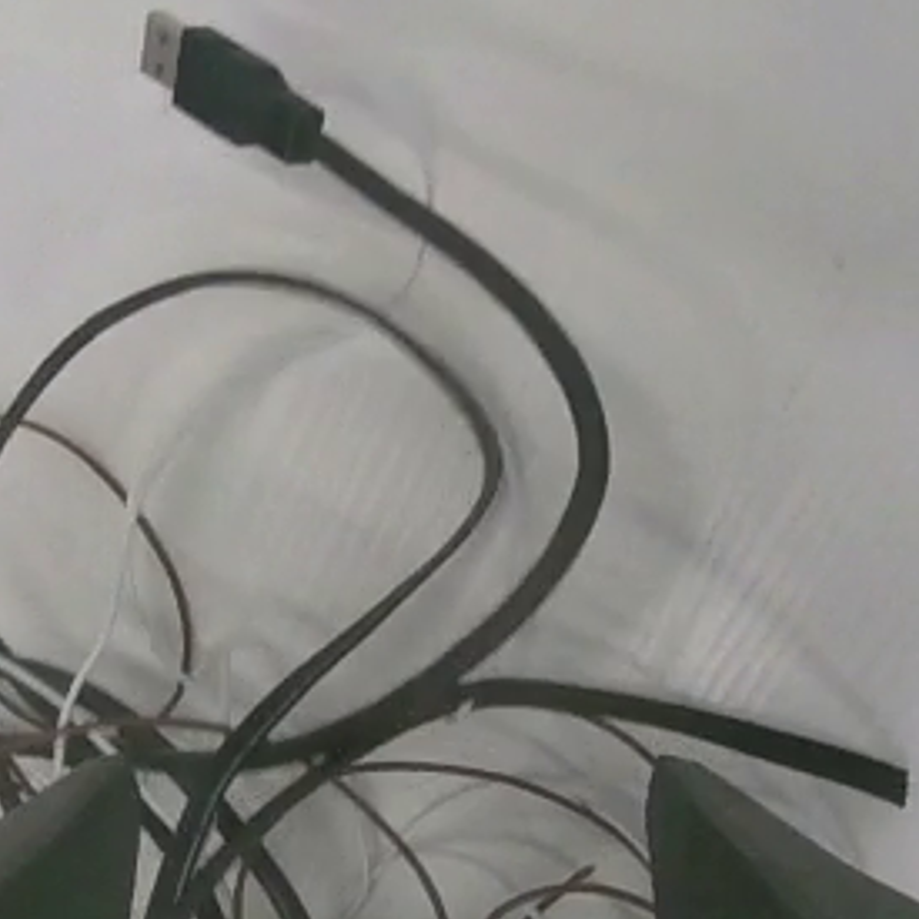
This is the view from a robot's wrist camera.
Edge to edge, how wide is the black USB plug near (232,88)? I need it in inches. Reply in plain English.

Side to side, the width of the black USB plug near (232,88) is about 0.7 inches.

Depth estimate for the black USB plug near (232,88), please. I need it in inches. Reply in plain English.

The estimated depth of the black USB plug near (232,88) from the camera is 11.9 inches.

